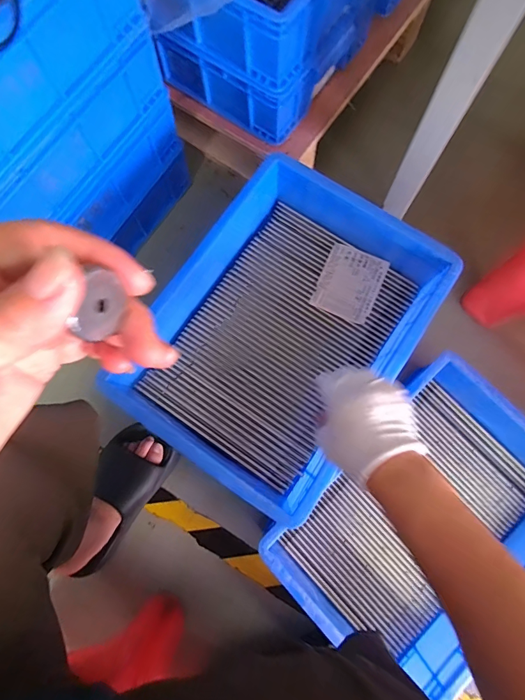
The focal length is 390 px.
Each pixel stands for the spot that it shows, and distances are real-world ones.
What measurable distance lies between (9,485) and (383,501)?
1.065 ft

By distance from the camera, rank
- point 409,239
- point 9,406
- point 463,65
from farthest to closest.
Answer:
point 409,239
point 463,65
point 9,406

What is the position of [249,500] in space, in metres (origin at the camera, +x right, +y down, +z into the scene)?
(-0.015, 0.173, 0.444)

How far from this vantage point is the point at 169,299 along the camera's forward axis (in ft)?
1.642

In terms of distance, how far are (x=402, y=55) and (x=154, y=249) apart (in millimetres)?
650

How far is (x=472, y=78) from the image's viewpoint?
40.3cm

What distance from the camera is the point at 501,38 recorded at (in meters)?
0.372

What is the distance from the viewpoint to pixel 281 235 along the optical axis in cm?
60.0

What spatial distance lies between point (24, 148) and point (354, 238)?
0.434 metres

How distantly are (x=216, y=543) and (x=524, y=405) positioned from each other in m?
0.583

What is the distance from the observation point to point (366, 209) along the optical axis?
542mm

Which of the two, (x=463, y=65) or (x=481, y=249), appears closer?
(x=463, y=65)

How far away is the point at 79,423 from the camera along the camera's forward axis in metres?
0.435

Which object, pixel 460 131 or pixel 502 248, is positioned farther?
pixel 460 131

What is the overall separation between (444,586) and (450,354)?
0.358 m

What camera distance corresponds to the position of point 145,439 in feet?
1.993

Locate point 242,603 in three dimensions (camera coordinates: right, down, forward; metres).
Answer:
(-0.031, 0.397, 0.603)

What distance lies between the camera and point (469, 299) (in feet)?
2.284

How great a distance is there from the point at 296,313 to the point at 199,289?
0.145 metres

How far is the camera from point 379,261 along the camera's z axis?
0.578m

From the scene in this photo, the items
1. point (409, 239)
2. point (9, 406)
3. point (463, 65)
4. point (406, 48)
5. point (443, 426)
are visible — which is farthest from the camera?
point (406, 48)

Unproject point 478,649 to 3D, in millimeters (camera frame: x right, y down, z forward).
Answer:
(155, 215, 276)

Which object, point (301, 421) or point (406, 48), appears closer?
point (301, 421)
